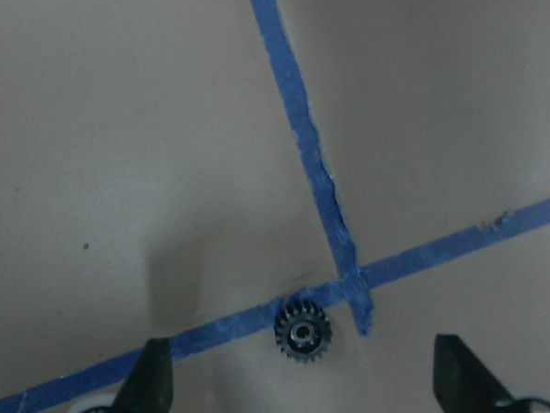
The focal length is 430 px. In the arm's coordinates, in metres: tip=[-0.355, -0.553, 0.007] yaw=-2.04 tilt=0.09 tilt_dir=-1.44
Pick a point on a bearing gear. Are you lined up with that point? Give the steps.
Bearing gear: at (303, 330)
Where the gripper would land: (297, 338)
Gap right in the image ≈ 0.002 m
Gap up in the image ≈ 0.002 m
Image right, in the arm's axes = (cos(yaw), sin(yaw)) = (cos(-2.04), sin(-2.04)) = (-0.452, -0.892)
Image up, in the arm's axes = (-sin(yaw), cos(yaw)) = (0.892, -0.452)
Move = gap right · image right + gap up · image up = 0.002 · (-0.452, -0.892) + 0.002 · (0.892, -0.452) = (0.001, -0.003) m
Goal = tip + move = (-0.355, -0.553) + (0.001, -0.003) = (-0.354, -0.556) m
Distance to move = √(0.001² + (-0.003)²) = 0.003 m
Lined up (within 0.02 m)? 0.003 < 0.02, so yes
